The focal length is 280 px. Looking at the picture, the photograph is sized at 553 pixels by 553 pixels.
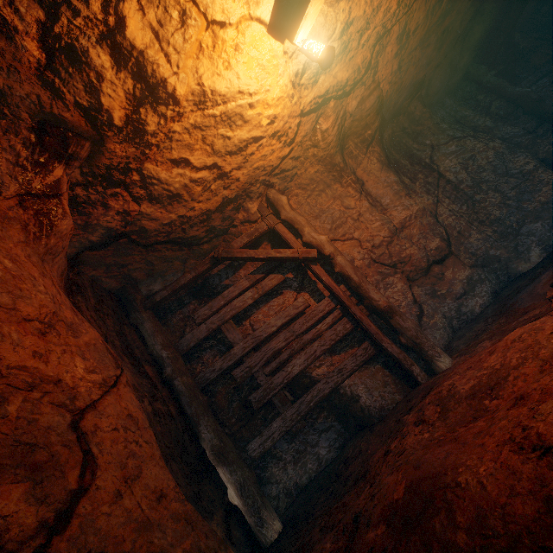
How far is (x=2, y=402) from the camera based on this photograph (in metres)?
1.67

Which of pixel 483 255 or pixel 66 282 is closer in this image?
pixel 66 282

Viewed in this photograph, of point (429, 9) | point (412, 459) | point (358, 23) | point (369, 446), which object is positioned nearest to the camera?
point (412, 459)

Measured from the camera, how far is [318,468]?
4.62 metres

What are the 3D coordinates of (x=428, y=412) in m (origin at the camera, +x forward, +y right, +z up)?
(2.95, 1.62, -1.45)

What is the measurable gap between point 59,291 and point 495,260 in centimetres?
783

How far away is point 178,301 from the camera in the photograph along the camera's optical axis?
231 inches

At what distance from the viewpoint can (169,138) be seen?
361 centimetres

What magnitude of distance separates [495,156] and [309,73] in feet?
17.4

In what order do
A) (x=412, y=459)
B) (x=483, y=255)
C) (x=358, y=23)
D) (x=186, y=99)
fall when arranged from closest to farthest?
(x=412, y=459), (x=186, y=99), (x=358, y=23), (x=483, y=255)

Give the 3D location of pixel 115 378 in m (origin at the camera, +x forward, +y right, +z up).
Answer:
(2.74, -1.60, -1.02)

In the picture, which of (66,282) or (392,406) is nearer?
(66,282)

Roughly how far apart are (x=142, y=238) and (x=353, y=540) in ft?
15.0

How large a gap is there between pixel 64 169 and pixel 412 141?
7.44 m

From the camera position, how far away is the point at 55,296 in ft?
8.73

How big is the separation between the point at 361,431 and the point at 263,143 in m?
4.97

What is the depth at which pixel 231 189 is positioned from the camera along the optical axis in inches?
204

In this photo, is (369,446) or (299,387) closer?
(369,446)

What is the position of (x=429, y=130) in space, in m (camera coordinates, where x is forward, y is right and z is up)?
(6.98, 3.85, 3.70)

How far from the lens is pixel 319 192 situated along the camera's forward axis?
20.7ft

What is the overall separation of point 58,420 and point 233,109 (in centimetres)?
395

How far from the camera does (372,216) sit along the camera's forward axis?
19.5 feet

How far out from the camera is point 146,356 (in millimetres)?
4656
